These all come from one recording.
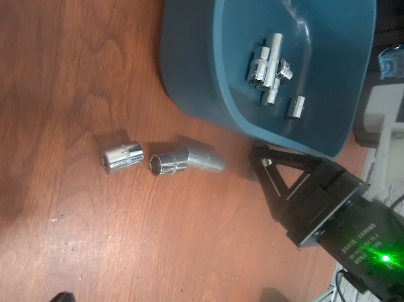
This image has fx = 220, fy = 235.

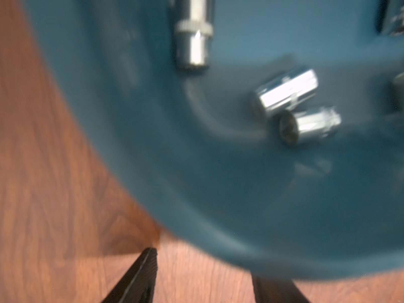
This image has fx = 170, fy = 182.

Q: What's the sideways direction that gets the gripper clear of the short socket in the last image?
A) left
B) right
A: A
